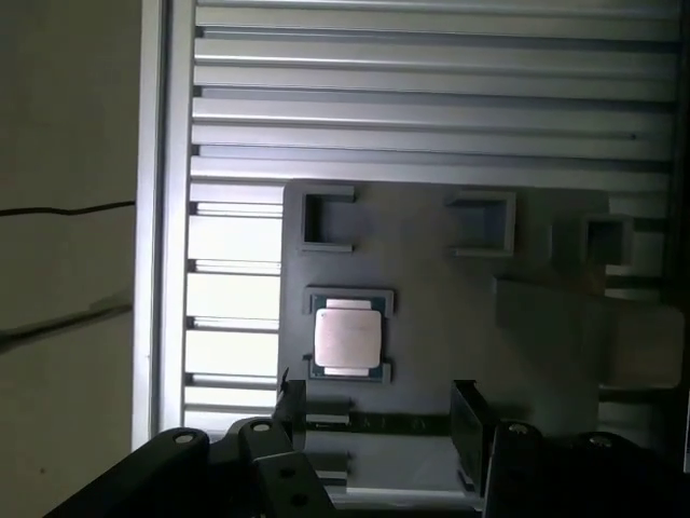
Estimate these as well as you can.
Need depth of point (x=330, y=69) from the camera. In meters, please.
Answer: 0.287 m
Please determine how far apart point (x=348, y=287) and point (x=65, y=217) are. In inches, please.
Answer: 44.5 in
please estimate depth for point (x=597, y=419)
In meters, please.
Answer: 0.290 m
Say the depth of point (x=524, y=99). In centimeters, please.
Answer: 28.5 cm
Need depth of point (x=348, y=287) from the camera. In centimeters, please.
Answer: 28.4 cm
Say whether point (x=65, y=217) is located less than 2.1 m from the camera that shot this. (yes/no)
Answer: Yes
